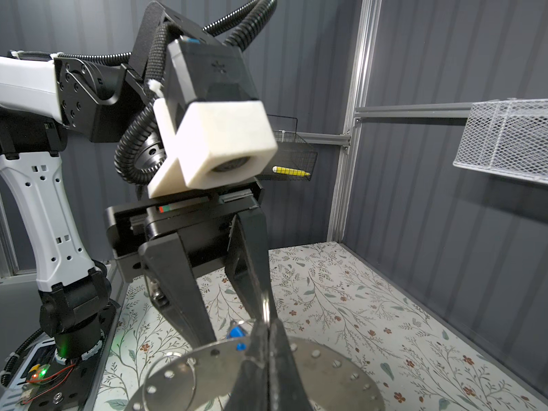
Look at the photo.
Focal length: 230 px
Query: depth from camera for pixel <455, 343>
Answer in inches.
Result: 20.3in
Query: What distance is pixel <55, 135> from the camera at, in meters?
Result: 0.345m
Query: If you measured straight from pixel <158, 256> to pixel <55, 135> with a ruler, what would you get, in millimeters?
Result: 375mm
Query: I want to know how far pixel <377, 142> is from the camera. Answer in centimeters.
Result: 76.5cm
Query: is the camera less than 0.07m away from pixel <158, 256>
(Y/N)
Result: N
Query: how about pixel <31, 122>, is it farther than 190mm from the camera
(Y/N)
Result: Y
